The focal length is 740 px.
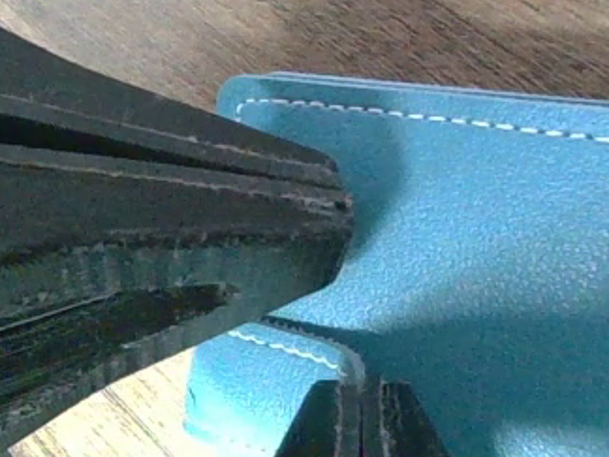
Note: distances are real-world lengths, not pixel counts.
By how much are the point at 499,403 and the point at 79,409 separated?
0.113 meters

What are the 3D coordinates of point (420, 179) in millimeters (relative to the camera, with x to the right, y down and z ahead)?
(14, -6, 89)

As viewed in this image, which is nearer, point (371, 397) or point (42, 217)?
point (42, 217)

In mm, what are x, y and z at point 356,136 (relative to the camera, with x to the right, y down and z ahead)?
(7, -12, 93)

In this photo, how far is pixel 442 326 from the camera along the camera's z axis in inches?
3.57

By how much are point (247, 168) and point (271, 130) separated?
19 millimetres

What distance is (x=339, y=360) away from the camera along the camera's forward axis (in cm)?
9.7

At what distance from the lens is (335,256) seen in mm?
90

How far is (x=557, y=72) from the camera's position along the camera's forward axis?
0.313 feet

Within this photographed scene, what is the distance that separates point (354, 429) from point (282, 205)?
1.01 inches

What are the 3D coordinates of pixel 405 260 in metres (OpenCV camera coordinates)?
(0.013, 0.004, 0.092)

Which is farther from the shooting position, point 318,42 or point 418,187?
point 318,42

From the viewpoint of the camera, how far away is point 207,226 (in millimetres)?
75

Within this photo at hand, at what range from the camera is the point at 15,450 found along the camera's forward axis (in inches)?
7.49

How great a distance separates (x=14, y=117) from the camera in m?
0.070

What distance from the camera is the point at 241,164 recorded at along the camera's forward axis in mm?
82

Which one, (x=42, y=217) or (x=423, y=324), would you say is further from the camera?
(x=423, y=324)

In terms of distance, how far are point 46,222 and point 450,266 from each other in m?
0.047

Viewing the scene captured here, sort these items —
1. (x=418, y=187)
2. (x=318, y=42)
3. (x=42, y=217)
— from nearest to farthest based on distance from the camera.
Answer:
(x=42, y=217) → (x=418, y=187) → (x=318, y=42)

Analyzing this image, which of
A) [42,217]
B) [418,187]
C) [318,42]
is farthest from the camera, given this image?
[318,42]

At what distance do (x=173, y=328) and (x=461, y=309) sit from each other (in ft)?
0.114

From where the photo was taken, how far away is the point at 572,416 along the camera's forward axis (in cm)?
8.4

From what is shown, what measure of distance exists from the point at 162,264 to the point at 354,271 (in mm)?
30
